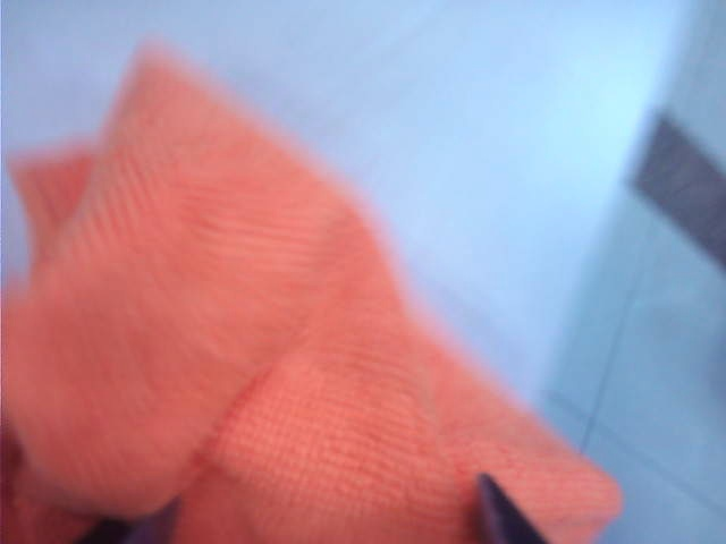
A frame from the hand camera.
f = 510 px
**The surface at <435, 289> or the orange rag @ <285, 375>, farther from camera? Format: JSON**
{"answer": "surface at <435, 289>"}

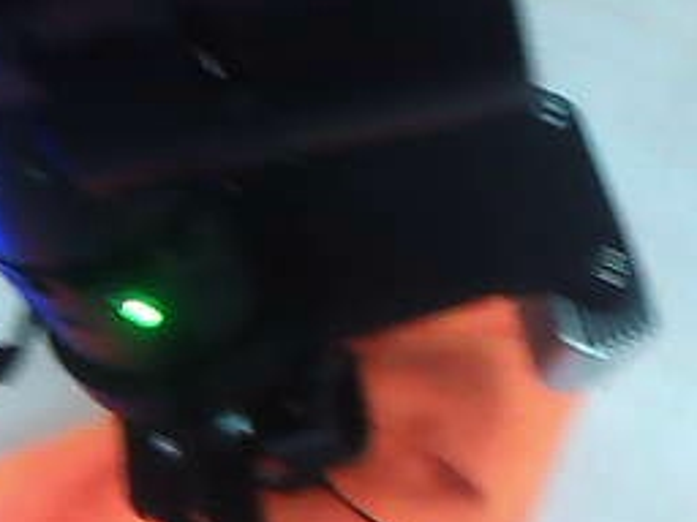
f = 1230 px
**The surface at <34, 507> or the surface at <314, 115>, farther from camera? Format: JSON**
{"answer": "surface at <34, 507>"}

